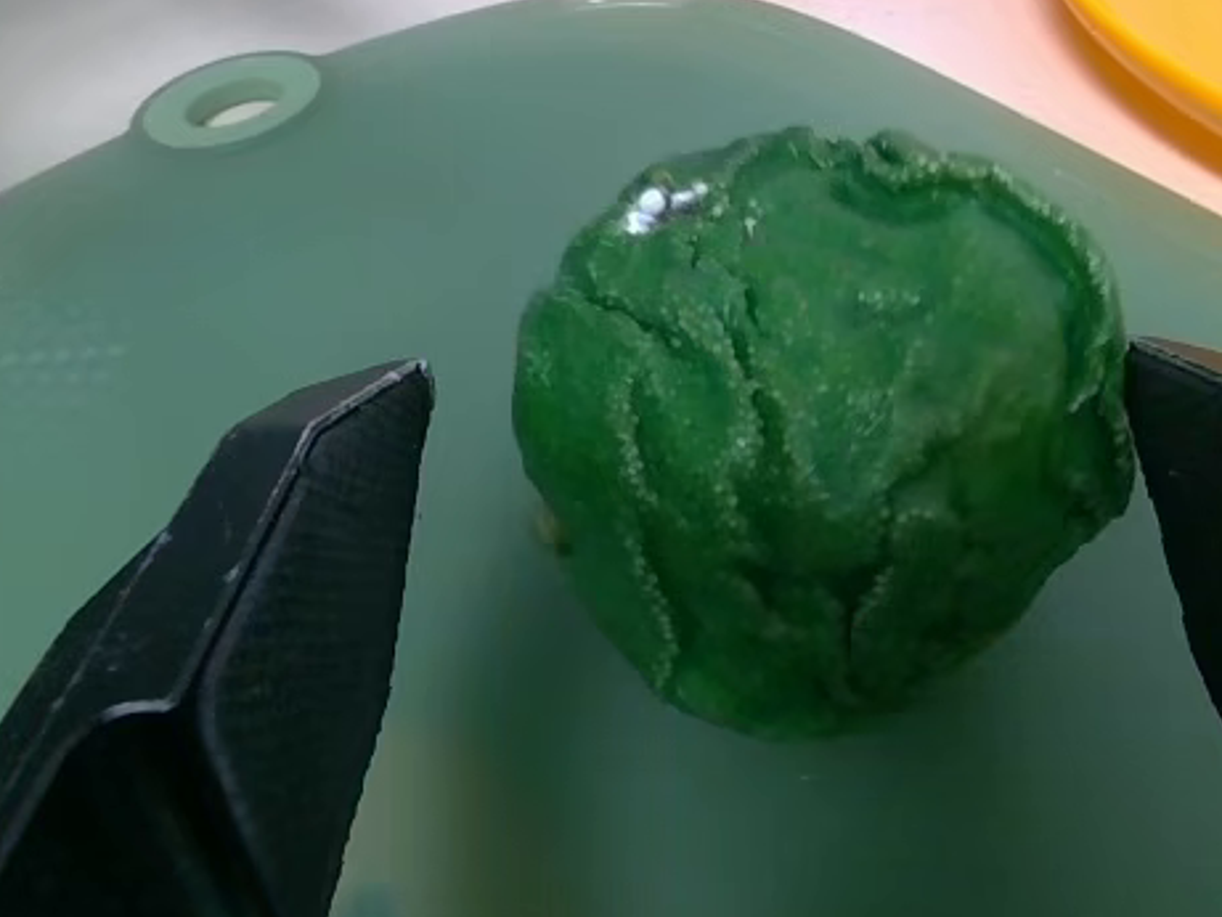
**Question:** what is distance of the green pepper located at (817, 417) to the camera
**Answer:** About 8.4 cm.

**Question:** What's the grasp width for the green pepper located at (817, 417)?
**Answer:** Best guess: 5.5 cm.

